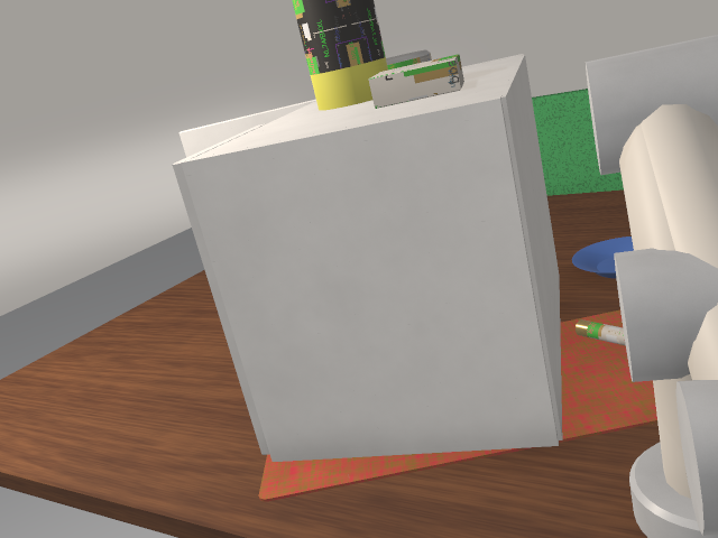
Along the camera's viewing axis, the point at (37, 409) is 100.2 centimetres out.
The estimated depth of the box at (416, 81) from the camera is 68.4 centimetres.
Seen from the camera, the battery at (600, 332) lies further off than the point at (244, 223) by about 15.9 centimetres.
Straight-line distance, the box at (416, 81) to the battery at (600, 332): 34.5 centimetres.
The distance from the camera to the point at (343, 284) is 63.8 centimetres.
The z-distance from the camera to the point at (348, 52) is 78.1 centimetres.
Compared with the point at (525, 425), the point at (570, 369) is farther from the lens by 12.3 centimetres.
